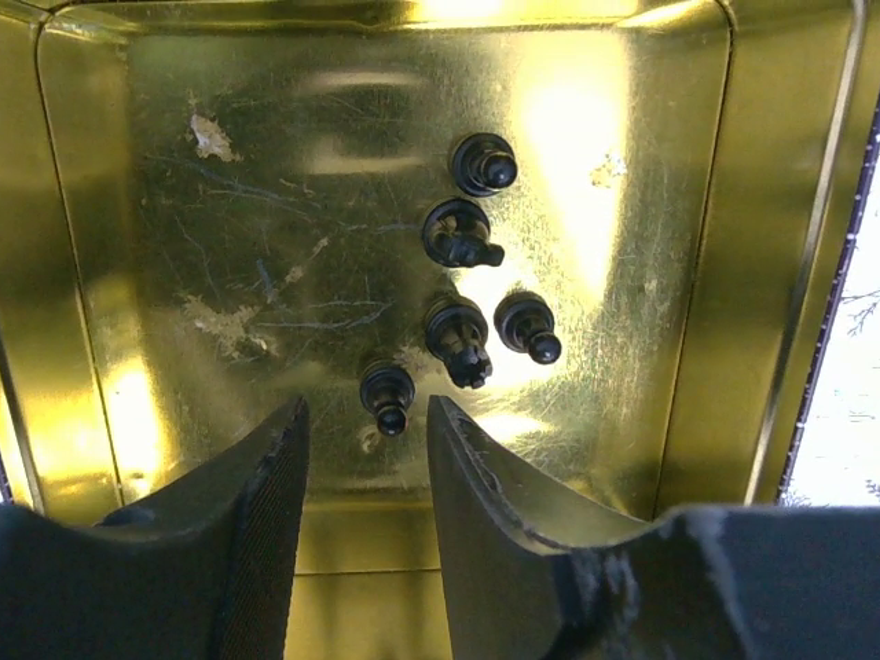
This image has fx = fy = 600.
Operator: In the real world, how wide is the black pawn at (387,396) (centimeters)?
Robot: I'd say 1.5 cm.
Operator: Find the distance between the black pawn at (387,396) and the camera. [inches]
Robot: Around 6.5 in.
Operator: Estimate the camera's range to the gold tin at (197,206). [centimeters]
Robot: The depth is 15.3 cm.
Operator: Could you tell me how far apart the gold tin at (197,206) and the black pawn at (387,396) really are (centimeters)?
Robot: Estimated: 7.2 cm.
